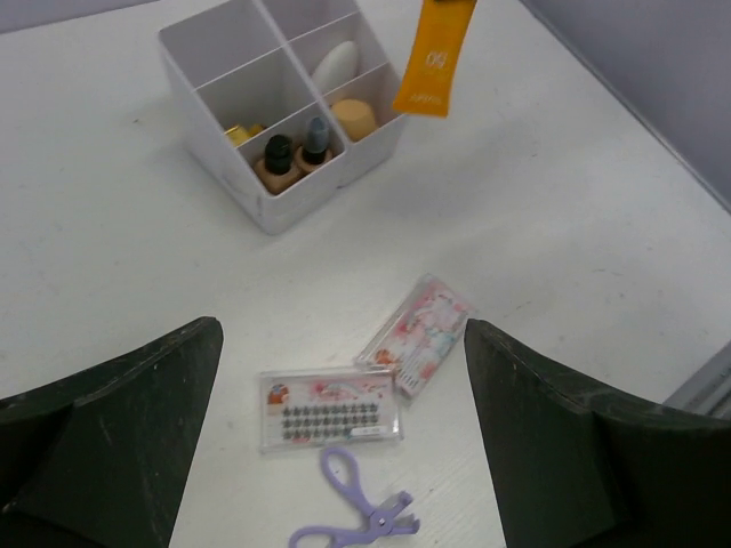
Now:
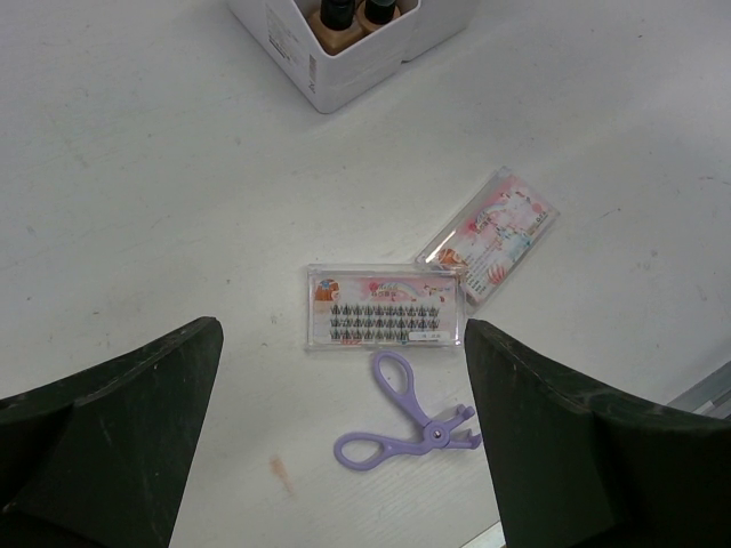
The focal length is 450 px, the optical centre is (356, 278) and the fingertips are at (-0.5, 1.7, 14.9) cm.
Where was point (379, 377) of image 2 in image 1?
[328, 471]
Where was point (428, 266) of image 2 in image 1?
[367, 366]
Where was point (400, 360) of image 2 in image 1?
[346, 454]
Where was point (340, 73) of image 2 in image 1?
[283, 206]
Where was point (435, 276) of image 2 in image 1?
[373, 375]
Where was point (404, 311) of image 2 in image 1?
[347, 408]
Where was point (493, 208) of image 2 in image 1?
[421, 310]
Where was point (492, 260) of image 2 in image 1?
[422, 357]
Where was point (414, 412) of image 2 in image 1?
[360, 503]
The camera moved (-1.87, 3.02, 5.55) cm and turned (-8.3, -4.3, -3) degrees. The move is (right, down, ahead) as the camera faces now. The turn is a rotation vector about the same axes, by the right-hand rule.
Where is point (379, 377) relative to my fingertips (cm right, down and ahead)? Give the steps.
Match in image 1: (328, 471)
Lens distortion: small
Without the rotation = (328, 471) rotated by (8.3, 4.3, 3) degrees = (354, 397)
Parallax in x = 354 - 379 = -25 px
Pixels from centre = 354 - 356 = -2 px
Depth = (focal length * move right - pixels from centre * move ahead) / parallax = (450 * (-1.87) - (-2) * 5.55) / (-25) = (-841.5 - (-11.1)) / (-25) = -830.4 / (-25) = 33.2 cm
Right of the camera = (x - centre x) * depth / focal length = (379 - 356) * 33.2 / 450 = 1.7 cm
Down from the camera = (y - centre y) * depth / focal length = (377 - 278) * 33.2 / 450 = 7.3 cm
From the fingertips = (right, down, depth) - fingertips = (1.7, 7.3, 33.2) - (-0.5, 1.7, 14.9) = (2.2, 5.6, 18.3) cm
If I closed now, would that point be between the fingertips? no
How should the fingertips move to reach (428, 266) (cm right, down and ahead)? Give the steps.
Match in image 1: (367, 366)
Lens distortion: small
Without the rotation = (367, 366) rotated by (8.3, 4.3, 3) degrees = (398, 301)
Parallax in y = 301 - 266 = 35 px
Pixels from centre = 301 - 278 = 23 px
Depth = (focal length * move down - pixels from centre * move ahead) / parallax = (450 * 3.02 - 23 * 5.55) / 35 = (1359 - 127.65) / 35 = 1231.35 / 35 = 35.2 cm
Right of the camera = (x - centre x) * depth / focal length = (428 - 356) * 35.2 / 450 = 5.6 cm
Down from the camera = (y - centre y) * depth / focal length = (266 - 278) * 35.2 / 450 = -0.9 cm
From the fingertips = (right, down, depth) - fingertips = (5.6, -0.9, 35.2) - (-0.5, 1.7, 14.9) = (6.1, -2.6, 20.3) cm
If I closed now, would that point be between the fingertips? no
